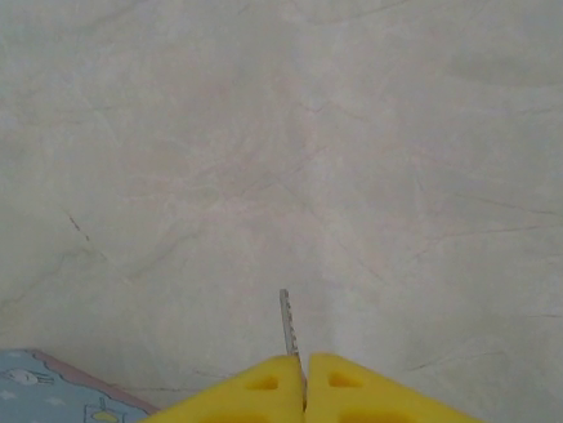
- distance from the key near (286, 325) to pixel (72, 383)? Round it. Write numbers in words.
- nine centimetres
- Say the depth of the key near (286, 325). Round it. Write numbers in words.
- nineteen centimetres
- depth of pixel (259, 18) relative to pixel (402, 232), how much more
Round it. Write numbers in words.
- four centimetres
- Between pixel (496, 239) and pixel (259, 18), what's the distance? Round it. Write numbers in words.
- fourteen centimetres
